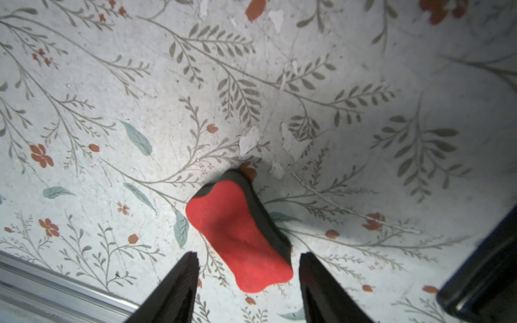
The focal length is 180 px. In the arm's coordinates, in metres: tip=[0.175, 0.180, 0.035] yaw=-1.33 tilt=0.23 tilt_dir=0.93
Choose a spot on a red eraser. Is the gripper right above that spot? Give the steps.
Red eraser: pixel (237, 234)
Spot straight below the gripper: (253, 249)
Error right in the picture ≈ -0.009 m
Error up in the picture ≈ 0.007 m
Picture right, in the arm's axes = (cos(yaw), sin(yaw)) = (cos(-1.33), sin(-1.33)) = (0.238, -0.971)
Picture up, in the arm's axes = (-sin(yaw), cos(yaw)) = (0.971, 0.238)
Move = error right · picture right + error up · picture up = -0.009 · (0.238, -0.971) + 0.007 · (0.971, 0.238) = (0.005, 0.010) m
Target = tip + move = (0.175, 0.180) + (0.005, 0.010) = (0.180, 0.190) m
Distance to move = √(0.005² + 0.010²) = 0.011 m
Lined up (within 0.02 m)? 0.011 < 0.02, so yes
